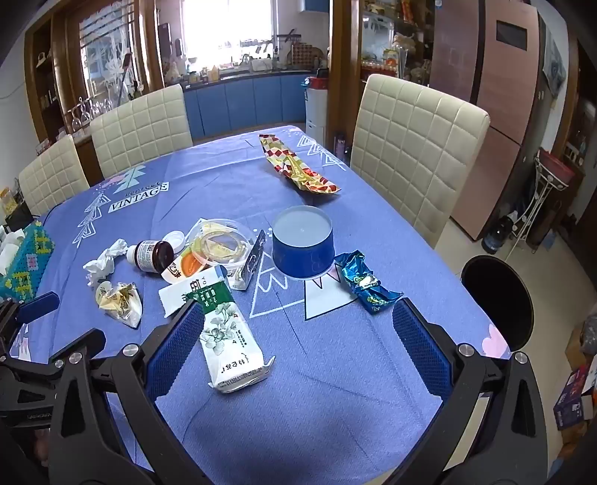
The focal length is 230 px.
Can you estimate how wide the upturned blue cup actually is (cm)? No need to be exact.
Roughly 7 cm.
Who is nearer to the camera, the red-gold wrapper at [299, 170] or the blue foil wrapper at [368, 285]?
The blue foil wrapper is closer.
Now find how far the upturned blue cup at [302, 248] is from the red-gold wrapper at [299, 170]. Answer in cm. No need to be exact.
23 cm or so.
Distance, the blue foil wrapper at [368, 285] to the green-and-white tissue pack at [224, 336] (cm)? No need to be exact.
Around 15 cm, point to point.
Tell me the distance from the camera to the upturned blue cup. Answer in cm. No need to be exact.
25 cm from the camera.
